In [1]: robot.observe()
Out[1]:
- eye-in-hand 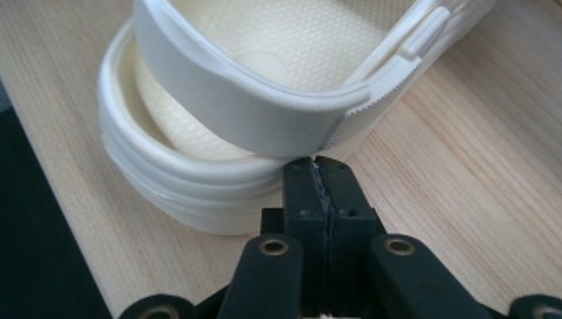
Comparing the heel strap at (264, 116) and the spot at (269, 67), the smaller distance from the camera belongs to the heel strap at (264, 116).
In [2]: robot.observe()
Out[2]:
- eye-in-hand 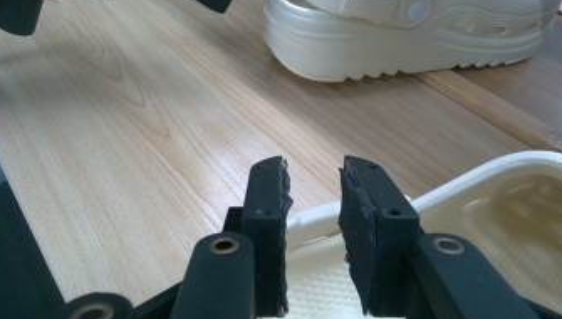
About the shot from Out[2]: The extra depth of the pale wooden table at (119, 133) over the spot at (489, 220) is 4.0 cm.
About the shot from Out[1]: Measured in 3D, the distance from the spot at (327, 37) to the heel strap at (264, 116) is 11.5 cm.
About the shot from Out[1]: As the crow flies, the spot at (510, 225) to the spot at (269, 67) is 13.2 cm.
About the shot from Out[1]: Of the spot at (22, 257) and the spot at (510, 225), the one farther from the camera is the spot at (22, 257).
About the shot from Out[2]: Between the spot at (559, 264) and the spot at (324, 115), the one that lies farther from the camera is the spot at (324, 115).
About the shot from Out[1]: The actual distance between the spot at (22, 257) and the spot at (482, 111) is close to 24.6 cm.
